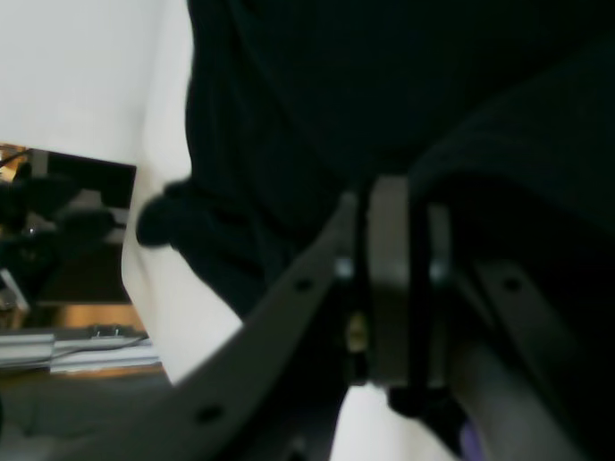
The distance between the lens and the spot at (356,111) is 27.9 centimetres.
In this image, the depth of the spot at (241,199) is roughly 38.8 centimetres.
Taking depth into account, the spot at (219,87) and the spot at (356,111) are 19.3 centimetres apart.
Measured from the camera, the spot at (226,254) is 38.9 centimetres away.
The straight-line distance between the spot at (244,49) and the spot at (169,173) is 22.7 centimetres.
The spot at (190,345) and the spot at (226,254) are 13.8 centimetres apart.
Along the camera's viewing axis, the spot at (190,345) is 48.4 centimetres out.
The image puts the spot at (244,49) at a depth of 40.2 centimetres.
